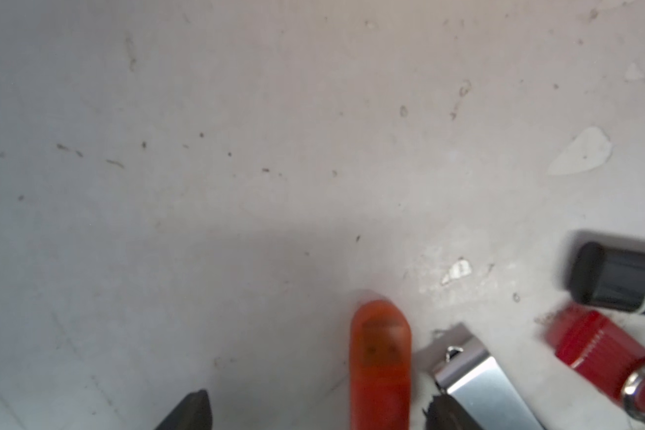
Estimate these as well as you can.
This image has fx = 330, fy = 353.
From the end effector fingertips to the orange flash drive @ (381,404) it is 1.6 centimeters.
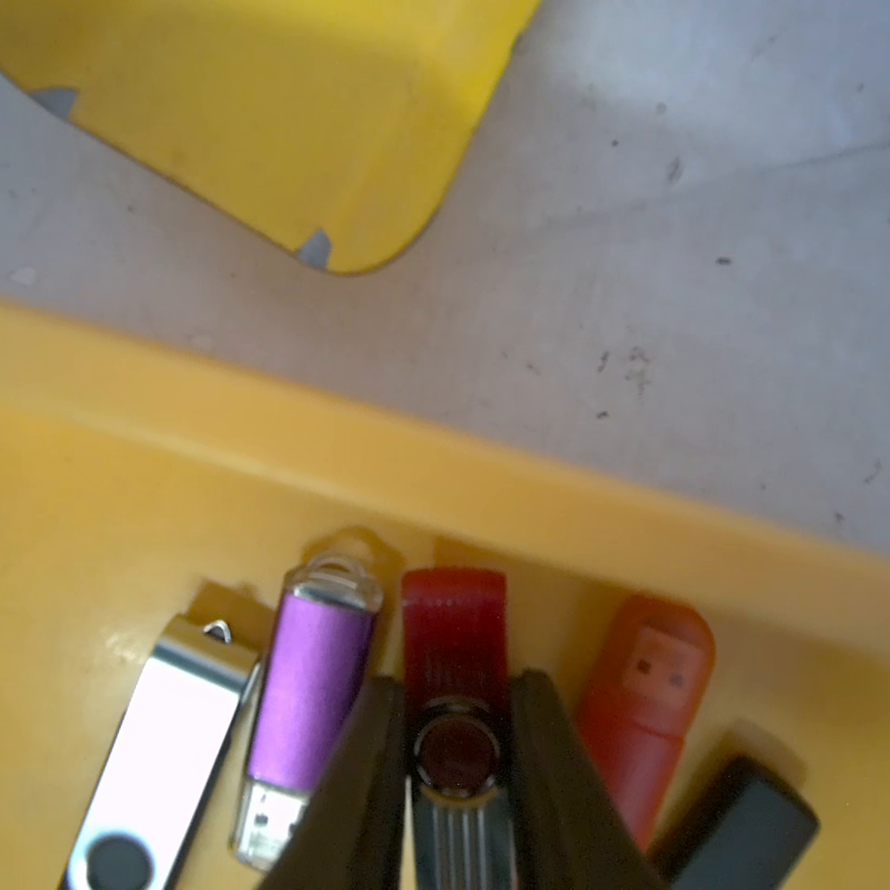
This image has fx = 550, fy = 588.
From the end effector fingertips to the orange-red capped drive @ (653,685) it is 3.5 centimeters.
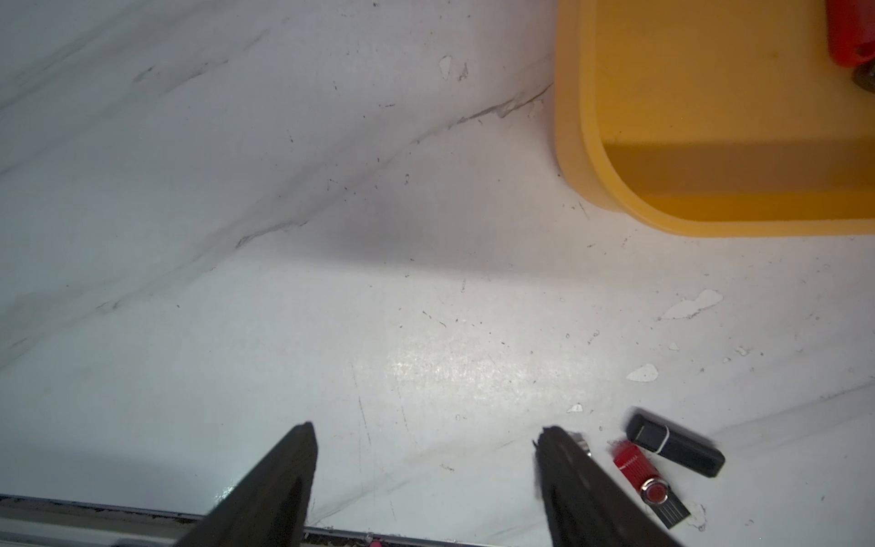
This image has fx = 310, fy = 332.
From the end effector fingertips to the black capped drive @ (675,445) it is 18.0 centimeters.
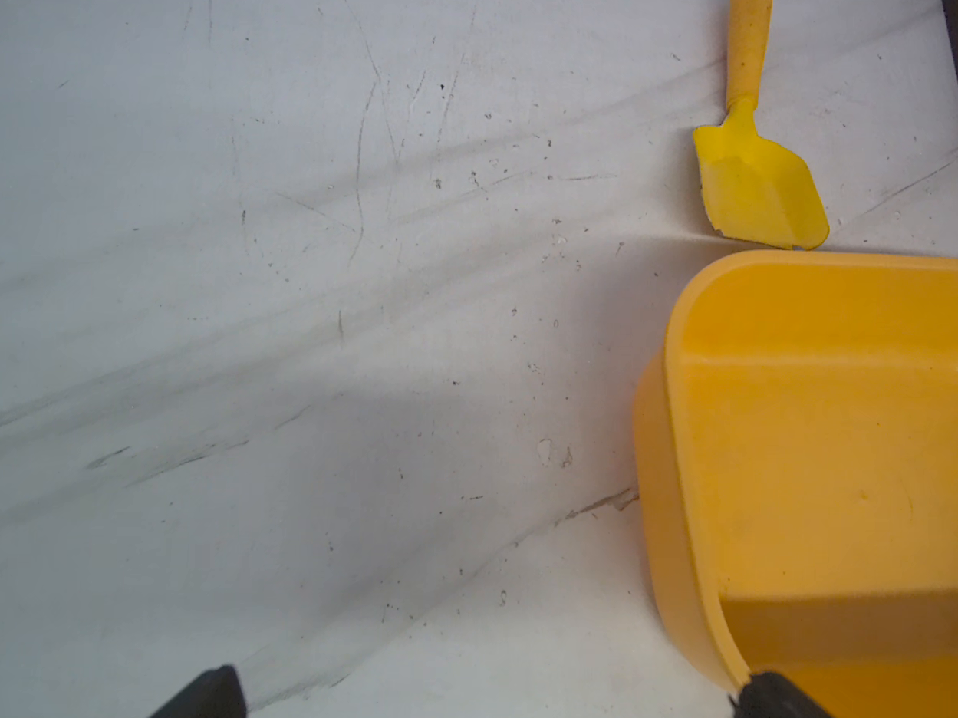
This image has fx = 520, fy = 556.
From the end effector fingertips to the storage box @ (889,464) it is 24.9 centimeters.
